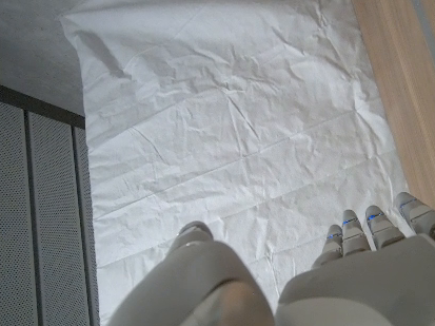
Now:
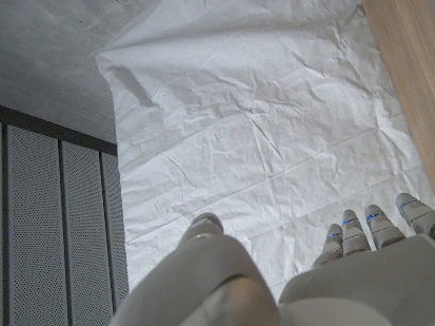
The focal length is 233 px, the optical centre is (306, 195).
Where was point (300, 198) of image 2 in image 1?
[275, 179]
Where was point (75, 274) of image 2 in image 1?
[44, 253]
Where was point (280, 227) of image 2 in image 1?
[254, 208]
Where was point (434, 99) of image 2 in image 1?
[405, 80]
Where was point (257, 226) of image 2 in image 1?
[230, 206]
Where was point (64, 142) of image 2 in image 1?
[31, 114]
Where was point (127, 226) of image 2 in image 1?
[95, 202]
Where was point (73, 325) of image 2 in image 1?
[42, 305]
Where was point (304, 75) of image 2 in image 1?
[284, 52]
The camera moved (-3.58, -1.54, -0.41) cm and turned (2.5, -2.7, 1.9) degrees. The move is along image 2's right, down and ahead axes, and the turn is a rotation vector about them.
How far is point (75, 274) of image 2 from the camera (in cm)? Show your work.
Match in image 1: (44, 253)
Lens distortion: small, but non-square pixels can throw off triangulation
Estimated depth ~ 112.1 cm
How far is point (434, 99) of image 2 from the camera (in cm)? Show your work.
Match in image 1: (405, 80)
Lens distortion: small, but non-square pixels can throw off triangulation
Estimated depth ~ 36.9 cm
